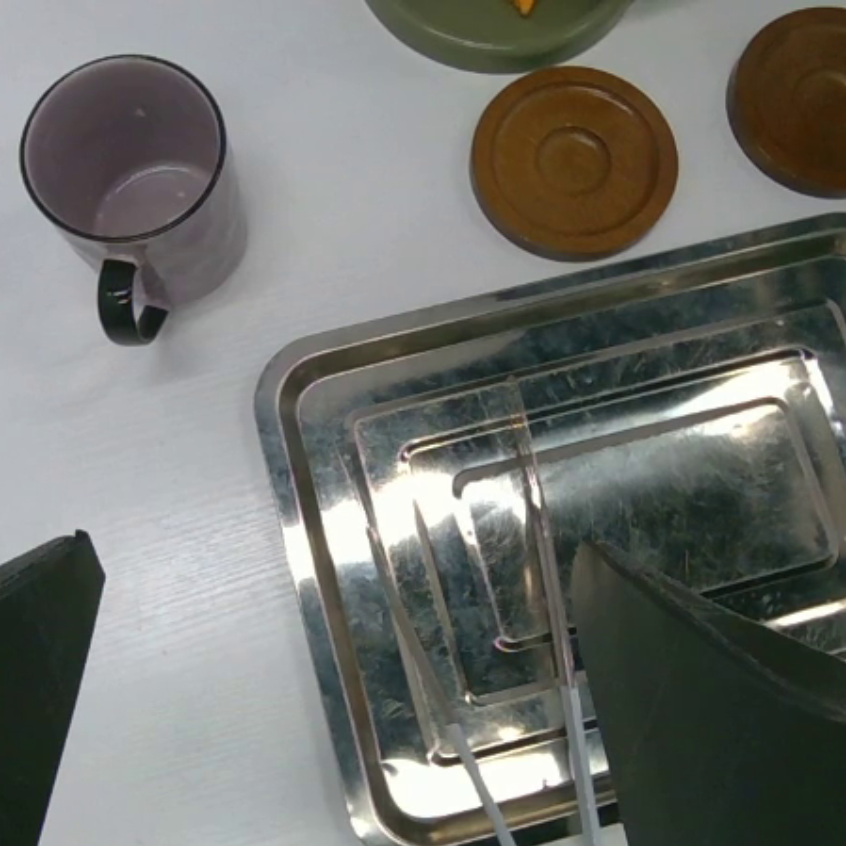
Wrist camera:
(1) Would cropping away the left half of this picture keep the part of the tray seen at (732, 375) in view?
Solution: yes
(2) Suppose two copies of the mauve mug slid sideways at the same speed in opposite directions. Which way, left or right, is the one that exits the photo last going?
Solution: right
